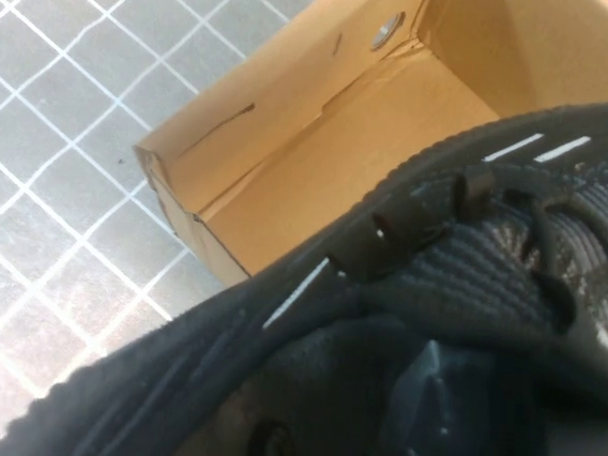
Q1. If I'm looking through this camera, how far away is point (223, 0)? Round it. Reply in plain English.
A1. From where the picture was taken, point (223, 0) is about 17 inches away.

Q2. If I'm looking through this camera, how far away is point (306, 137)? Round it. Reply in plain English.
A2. From where the picture was taken, point (306, 137) is about 16 inches away.

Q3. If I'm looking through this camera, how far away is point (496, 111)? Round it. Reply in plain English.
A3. From where the picture was taken, point (496, 111) is about 16 inches away.

